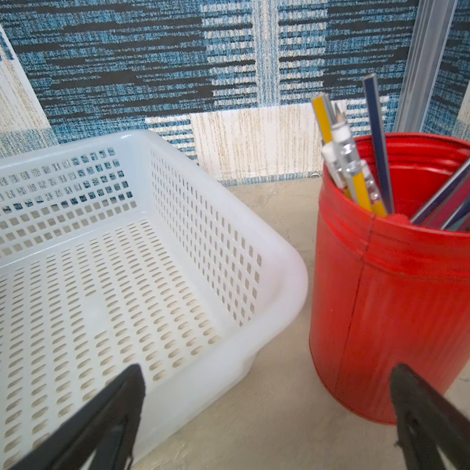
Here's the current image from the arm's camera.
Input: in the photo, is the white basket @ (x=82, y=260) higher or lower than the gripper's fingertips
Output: Higher.
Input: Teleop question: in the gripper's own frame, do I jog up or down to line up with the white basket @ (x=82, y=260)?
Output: down
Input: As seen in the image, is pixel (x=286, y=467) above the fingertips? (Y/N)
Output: N.
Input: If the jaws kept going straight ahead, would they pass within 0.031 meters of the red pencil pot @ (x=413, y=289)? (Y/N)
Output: N.
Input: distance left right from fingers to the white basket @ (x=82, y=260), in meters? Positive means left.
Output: +0.237
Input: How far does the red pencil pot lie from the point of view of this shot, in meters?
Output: 0.116
